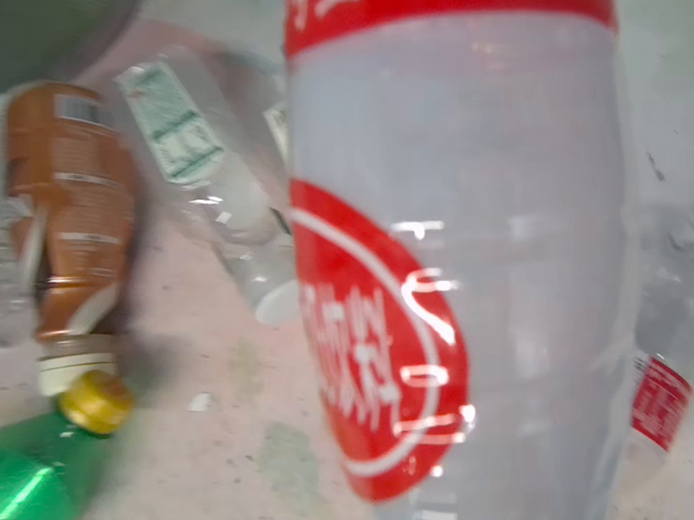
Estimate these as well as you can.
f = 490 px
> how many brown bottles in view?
Just one
> How far is the spot at (455, 159) from me, looking through this camera? Reply in plain English.
I'd estimate 4.9 cm.
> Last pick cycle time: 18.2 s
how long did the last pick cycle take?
The last pick cycle took 18.2 s.
> How far are the surface at (308, 6) and the spot at (455, 159) from each other? Reply in plain English.
approx 2.5 cm
> Guess how far the surface at (242, 417) is from the lens. Reply in plain English.
31.0 cm from the camera.
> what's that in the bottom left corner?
It's a green plastic bottle with a yellow cap.
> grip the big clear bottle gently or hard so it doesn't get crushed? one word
Gently
